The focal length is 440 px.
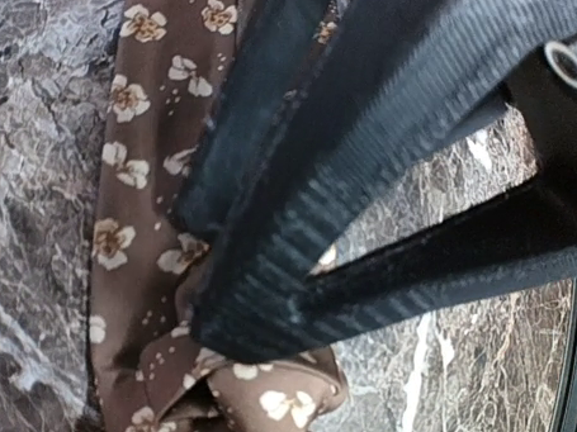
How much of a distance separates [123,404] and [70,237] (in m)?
0.036

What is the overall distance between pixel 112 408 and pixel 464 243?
2.81 inches

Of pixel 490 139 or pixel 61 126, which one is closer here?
pixel 61 126

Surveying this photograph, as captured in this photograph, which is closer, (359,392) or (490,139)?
(359,392)

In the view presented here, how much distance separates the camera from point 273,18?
0.072 metres

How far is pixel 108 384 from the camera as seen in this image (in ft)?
0.255

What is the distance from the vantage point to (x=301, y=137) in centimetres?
4.6

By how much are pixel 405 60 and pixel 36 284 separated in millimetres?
78

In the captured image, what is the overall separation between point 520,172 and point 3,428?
0.204 m

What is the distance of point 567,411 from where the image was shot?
0.184 metres

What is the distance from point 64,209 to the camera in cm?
8.1

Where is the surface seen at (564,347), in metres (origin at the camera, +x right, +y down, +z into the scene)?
(0.142, 0.067, 0.185)

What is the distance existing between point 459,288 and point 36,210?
3.10 inches

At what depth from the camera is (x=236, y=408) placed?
71 mm

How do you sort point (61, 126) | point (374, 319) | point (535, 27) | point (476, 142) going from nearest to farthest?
point (535, 27), point (374, 319), point (61, 126), point (476, 142)

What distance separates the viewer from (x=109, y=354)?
0.079 m

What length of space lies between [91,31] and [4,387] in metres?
0.081

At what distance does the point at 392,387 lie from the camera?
0.395 ft

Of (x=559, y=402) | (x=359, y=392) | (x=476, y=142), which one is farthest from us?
(x=559, y=402)

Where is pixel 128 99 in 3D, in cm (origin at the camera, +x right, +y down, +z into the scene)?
(-3.5, -2.6, 8.9)

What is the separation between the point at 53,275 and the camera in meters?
0.078

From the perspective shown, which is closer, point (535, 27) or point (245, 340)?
point (535, 27)

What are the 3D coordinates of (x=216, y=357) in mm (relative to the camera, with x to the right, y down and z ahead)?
(-12, 25, 72)
